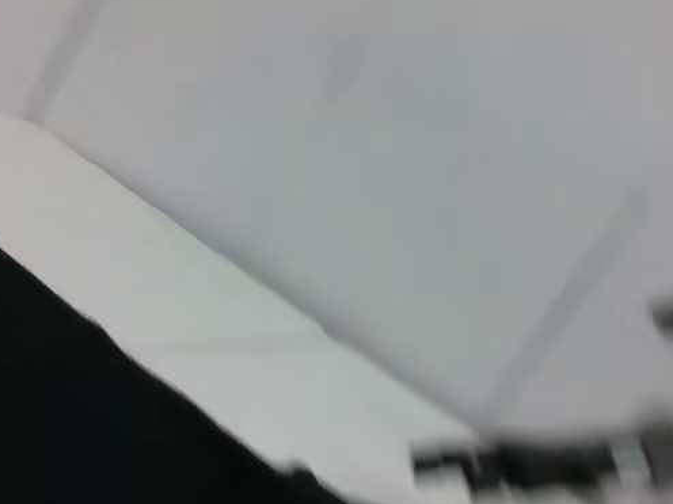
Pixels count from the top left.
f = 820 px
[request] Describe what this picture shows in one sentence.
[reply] A blurry close-up of a pale grey surface with faint darker stripes, a white band running diagonally beside it, a black area at the lower left, and part of a dark gripper at the lower right.
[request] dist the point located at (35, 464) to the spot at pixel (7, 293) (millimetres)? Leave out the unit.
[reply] 202
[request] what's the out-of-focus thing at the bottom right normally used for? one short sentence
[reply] It's normally used for grasping and holding objects.
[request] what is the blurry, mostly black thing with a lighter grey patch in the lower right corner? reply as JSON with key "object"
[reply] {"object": "gripper"}
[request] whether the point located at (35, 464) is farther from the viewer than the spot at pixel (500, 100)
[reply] No.
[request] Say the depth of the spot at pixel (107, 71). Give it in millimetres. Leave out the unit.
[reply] 1049
